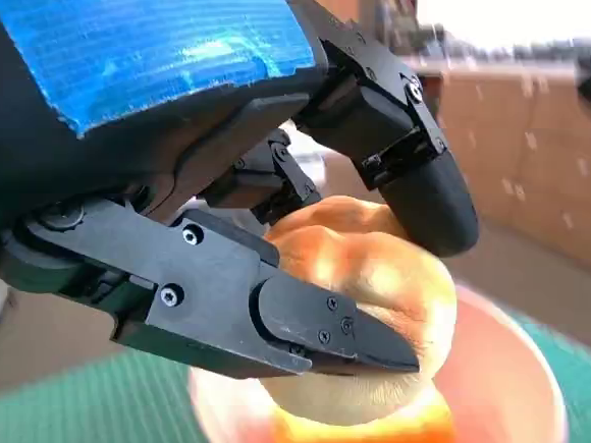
pixel (58, 436) vs pixel (219, 440), which is further away
pixel (58, 436)

pixel (531, 167) vs pixel (221, 228), which is further away
pixel (531, 167)

pixel (238, 417) vs pixel (25, 338), which is further away
pixel (25, 338)

Please tell me the depth of pixel (89, 240) as seen from the camera. (in inches) Digits only.
2.5

